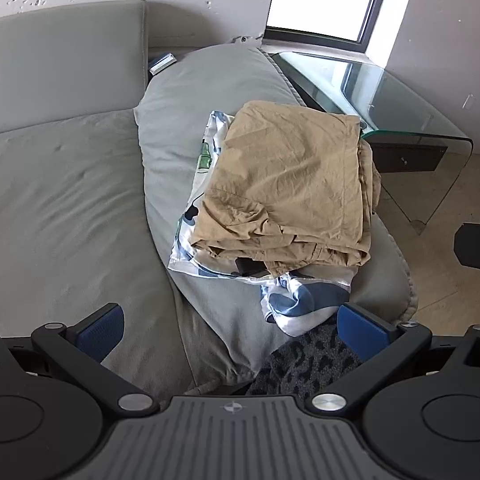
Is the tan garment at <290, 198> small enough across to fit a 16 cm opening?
No
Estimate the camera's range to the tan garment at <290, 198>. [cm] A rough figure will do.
About 37 cm
